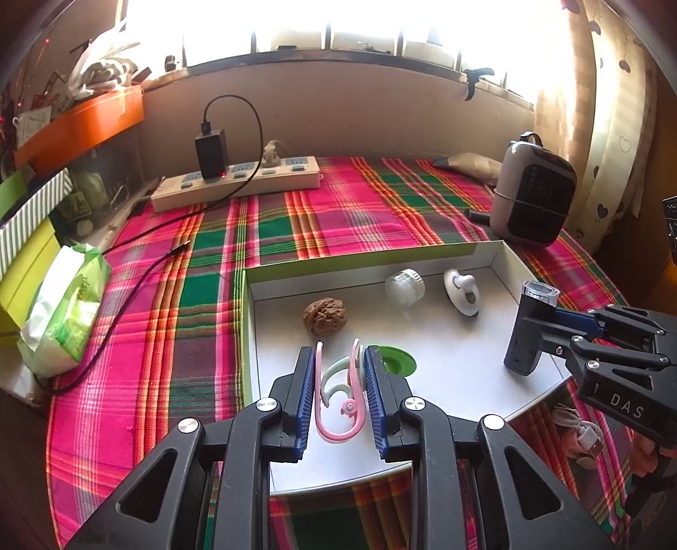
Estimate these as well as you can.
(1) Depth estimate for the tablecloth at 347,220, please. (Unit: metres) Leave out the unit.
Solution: 0.286
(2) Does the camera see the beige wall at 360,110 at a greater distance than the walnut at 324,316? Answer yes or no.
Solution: Yes.
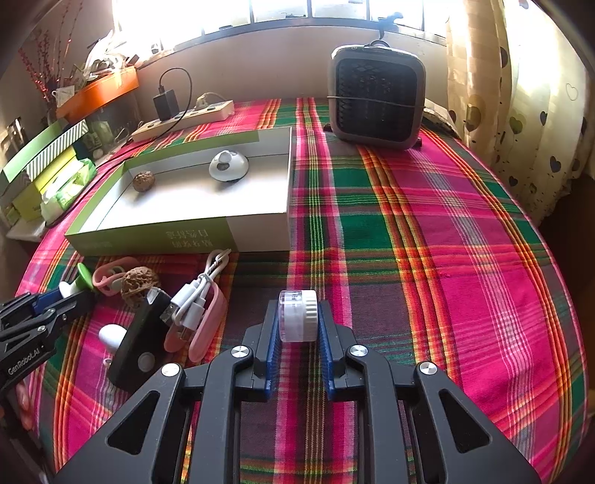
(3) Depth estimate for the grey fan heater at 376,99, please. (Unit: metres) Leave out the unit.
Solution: 0.208
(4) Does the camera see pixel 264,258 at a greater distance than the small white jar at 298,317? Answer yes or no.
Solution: Yes.
